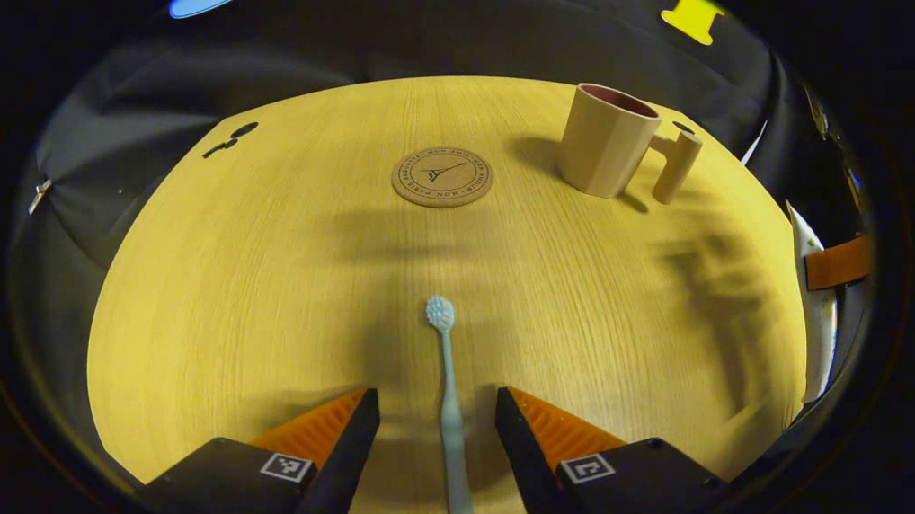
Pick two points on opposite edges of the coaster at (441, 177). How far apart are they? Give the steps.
Actual size: about 9.3 cm
Edges: (392, 177), (492, 177)
Apparent size = 492 - 392 = 100 px
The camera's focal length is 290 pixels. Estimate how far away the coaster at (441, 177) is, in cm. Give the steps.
Depth = focal length * actual size / apparent size = 290 * 9.3 / 100 = 27.0 cm
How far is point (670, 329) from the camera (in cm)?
16.4
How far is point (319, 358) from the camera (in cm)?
16.6
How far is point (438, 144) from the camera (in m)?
0.288
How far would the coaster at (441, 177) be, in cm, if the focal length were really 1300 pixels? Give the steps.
Depth = focal length * actual size / apparent size = 1300 * 9.3 / 100 = 120.9 cm
